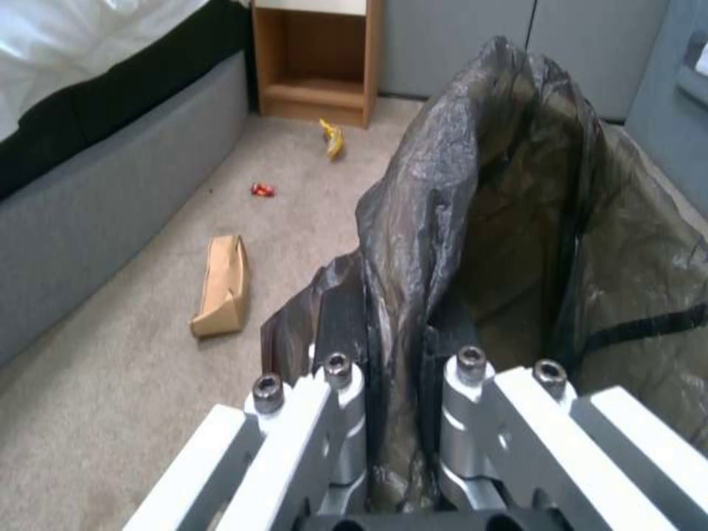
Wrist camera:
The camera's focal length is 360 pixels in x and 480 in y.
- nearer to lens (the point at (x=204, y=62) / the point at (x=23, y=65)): point at (x=23, y=65)
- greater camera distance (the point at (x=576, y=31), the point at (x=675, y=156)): point at (x=576, y=31)
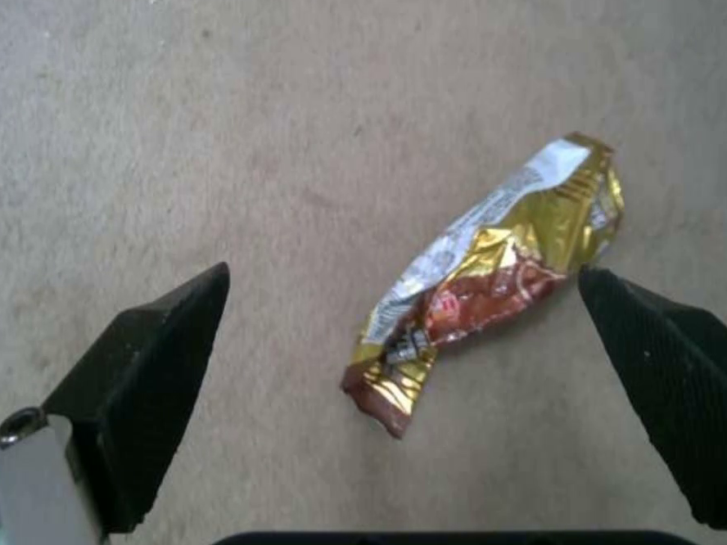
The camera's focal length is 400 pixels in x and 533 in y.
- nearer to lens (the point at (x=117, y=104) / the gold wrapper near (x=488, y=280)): gold wrapper near (x=488, y=280)
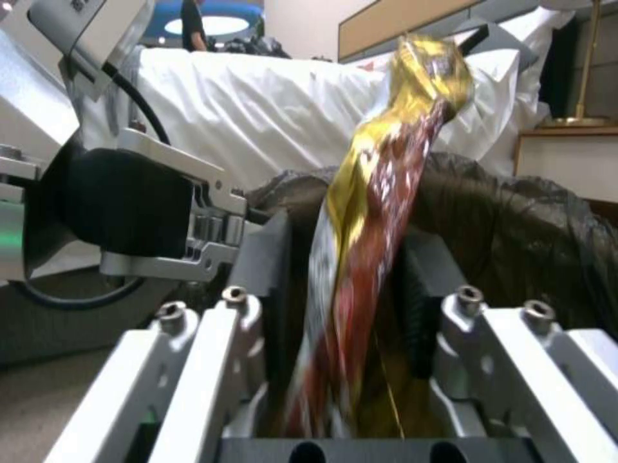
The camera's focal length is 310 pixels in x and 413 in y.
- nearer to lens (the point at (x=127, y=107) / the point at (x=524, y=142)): point at (x=127, y=107)
